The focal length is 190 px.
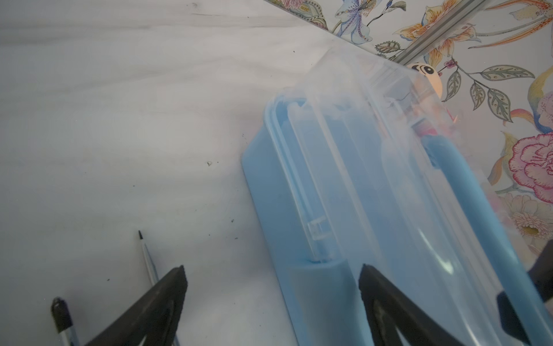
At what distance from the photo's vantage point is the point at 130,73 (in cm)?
16.8

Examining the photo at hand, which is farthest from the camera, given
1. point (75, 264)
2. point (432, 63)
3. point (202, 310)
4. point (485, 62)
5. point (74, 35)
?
point (432, 63)

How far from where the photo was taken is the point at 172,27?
211 mm

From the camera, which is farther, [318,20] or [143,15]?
[318,20]

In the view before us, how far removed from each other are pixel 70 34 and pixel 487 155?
2.635 ft

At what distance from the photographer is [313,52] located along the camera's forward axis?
1.177 feet

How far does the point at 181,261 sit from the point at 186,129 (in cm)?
10.2

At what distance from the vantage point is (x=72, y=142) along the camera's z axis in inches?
5.15

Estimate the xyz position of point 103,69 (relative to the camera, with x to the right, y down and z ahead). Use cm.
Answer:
(-13.9, -7.5, 15.8)

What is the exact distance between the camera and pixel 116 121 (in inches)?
5.86

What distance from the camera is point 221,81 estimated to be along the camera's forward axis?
218 mm

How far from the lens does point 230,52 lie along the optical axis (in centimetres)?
24.3

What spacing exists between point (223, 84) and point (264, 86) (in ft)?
0.189

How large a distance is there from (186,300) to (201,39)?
245 millimetres

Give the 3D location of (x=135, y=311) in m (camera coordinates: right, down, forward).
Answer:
(-0.047, 0.046, 0.066)

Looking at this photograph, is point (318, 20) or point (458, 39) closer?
point (318, 20)

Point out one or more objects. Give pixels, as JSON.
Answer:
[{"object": "blue side latch", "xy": [317, 285]}]

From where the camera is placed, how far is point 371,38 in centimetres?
53.9
